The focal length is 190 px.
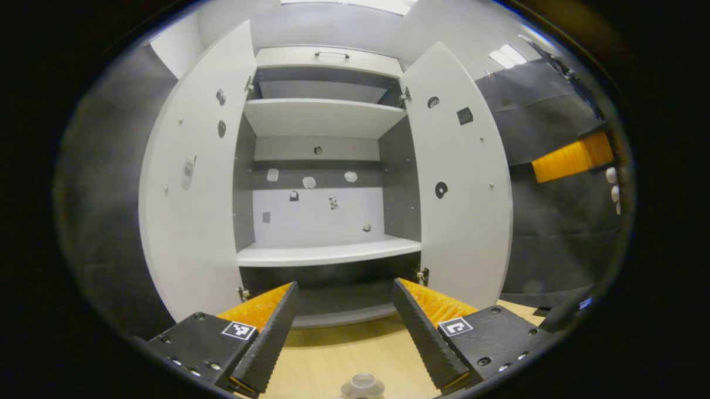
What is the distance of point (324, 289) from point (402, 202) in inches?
16.75

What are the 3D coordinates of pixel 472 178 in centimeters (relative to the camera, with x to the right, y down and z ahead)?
(22.2, -4.4, 30.4)

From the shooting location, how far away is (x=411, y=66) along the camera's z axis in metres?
0.412

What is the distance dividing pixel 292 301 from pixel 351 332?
1.720 feet

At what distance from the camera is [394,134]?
598 millimetres

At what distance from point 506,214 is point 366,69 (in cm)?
56.4

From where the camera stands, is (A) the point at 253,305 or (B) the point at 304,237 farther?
(B) the point at 304,237

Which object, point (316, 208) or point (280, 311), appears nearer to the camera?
point (280, 311)

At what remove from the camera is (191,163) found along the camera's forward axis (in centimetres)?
17.2

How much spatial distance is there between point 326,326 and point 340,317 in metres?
0.049

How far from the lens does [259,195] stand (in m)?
0.584

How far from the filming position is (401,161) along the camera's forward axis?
1.854 ft

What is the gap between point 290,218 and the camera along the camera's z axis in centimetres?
61.4

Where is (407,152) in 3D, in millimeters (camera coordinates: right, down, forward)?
(156, -159, 531)

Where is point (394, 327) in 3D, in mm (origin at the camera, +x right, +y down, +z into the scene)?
(136, 480, 479)

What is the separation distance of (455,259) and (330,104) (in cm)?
52.7

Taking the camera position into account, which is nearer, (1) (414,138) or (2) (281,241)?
(1) (414,138)

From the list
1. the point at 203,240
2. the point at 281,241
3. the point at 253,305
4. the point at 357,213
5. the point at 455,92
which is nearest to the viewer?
the point at 253,305

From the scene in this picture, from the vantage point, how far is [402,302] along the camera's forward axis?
0.389 ft

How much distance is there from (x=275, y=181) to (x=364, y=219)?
356mm

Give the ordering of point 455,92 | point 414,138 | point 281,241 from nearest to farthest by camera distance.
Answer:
point 455,92, point 414,138, point 281,241

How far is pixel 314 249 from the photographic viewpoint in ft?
1.574

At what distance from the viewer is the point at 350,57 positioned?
1.435 feet
